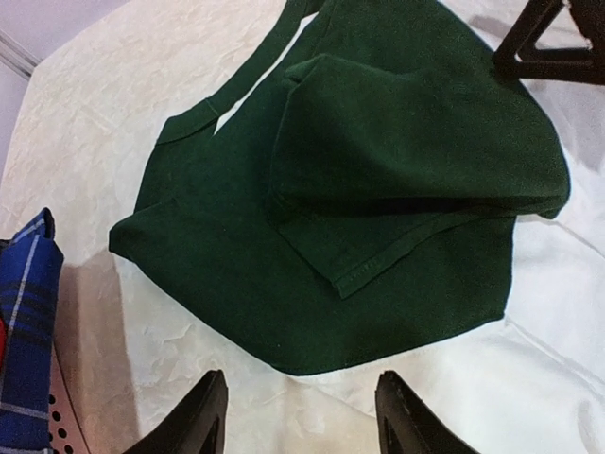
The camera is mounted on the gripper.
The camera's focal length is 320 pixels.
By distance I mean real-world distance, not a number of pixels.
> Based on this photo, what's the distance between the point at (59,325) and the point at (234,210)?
about 20.5 centimeters
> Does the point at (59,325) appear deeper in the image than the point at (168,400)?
yes
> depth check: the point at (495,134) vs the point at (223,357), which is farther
the point at (223,357)
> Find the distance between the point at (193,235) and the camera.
about 19.1 centimeters
